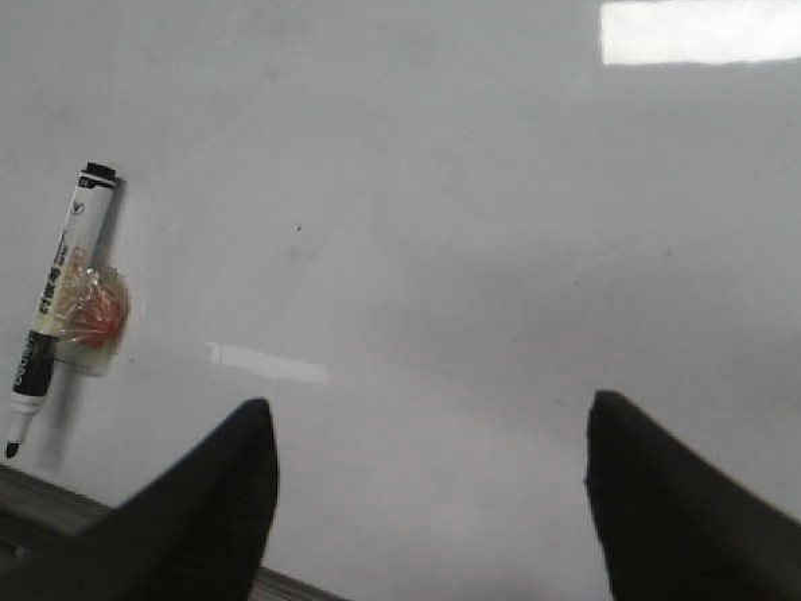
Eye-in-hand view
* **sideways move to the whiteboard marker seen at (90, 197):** 16.3 cm to the left
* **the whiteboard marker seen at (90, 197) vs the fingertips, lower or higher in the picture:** higher
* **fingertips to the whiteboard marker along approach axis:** 21.2 cm
